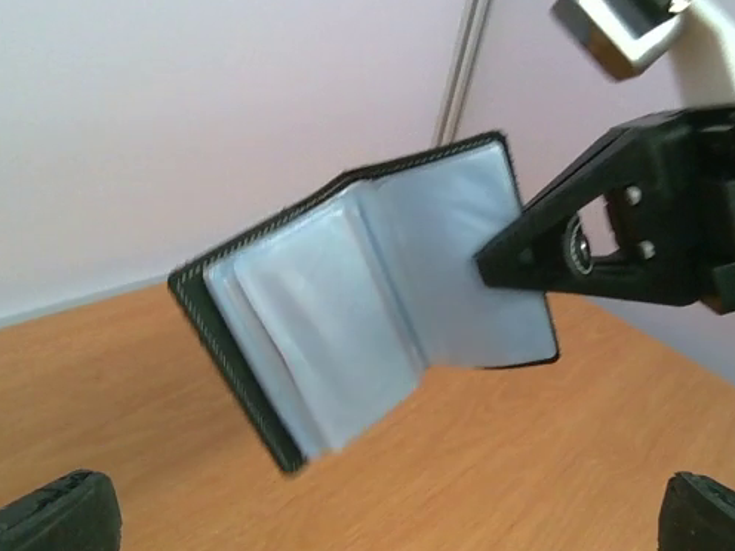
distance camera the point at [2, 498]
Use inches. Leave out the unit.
16.4
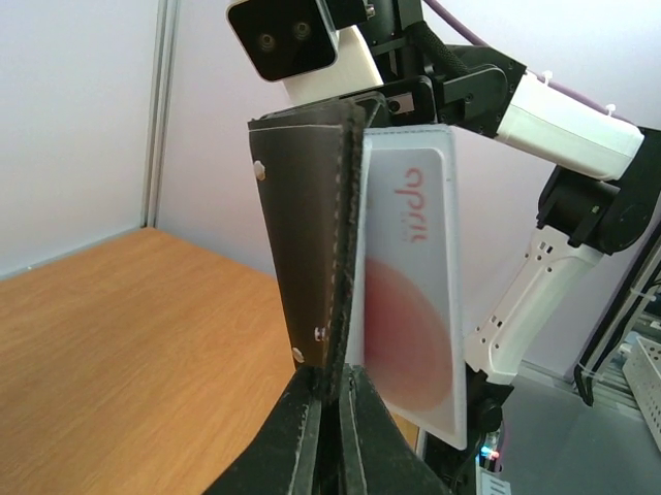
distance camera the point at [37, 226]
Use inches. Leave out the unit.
28.3
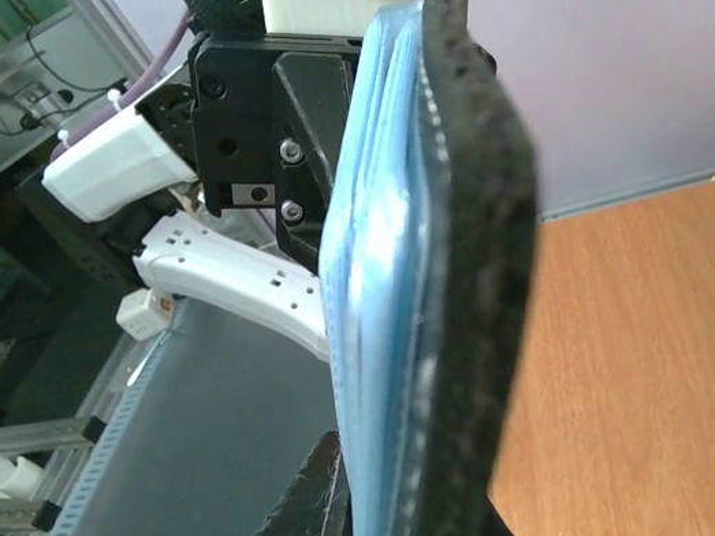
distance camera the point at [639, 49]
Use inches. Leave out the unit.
21.6
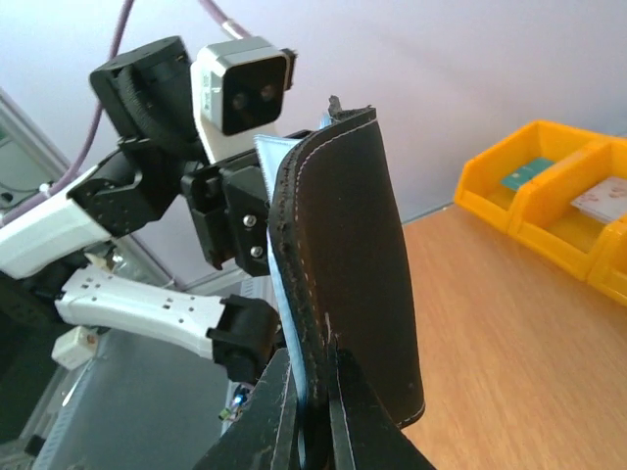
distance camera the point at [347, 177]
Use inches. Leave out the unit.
4.6
